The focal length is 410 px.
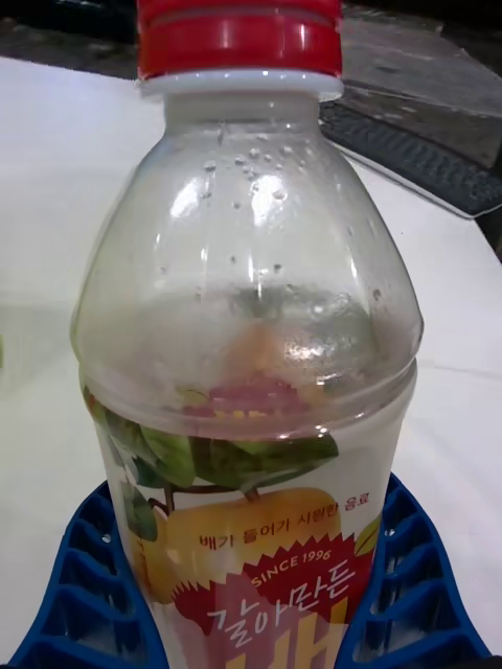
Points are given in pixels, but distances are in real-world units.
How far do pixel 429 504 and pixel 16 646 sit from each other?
0.711 feet

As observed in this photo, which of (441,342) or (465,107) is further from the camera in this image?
(465,107)

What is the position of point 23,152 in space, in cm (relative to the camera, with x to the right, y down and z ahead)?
(-26.3, -21.9, 47.9)

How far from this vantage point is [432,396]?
296mm

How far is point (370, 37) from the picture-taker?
176.11 inches

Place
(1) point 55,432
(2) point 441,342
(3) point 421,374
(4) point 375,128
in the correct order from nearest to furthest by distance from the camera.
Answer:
1. (1) point 55,432
2. (3) point 421,374
3. (2) point 441,342
4. (4) point 375,128

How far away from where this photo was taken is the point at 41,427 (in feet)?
0.793

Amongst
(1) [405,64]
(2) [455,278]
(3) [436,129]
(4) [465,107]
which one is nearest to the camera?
(2) [455,278]

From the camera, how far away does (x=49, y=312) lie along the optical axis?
30.7 centimetres

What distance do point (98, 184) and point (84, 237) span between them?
0.104 meters

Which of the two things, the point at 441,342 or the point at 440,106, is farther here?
the point at 440,106

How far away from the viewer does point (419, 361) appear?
0.320m

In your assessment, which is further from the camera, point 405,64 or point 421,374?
point 405,64

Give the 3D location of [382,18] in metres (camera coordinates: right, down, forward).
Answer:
(1.476, -3.481, 4.416)

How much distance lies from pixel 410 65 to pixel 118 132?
479.4 cm

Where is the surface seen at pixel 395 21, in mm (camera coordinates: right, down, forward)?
(1623, -3447, 4416)

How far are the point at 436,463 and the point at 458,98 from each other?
430.7 centimetres

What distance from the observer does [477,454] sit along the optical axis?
0.266 metres

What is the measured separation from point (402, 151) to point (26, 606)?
0.655 meters

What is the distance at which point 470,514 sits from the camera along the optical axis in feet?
0.778

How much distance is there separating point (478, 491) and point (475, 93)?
460.5cm

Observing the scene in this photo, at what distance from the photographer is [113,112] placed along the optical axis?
600 millimetres

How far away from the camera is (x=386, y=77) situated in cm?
377.8
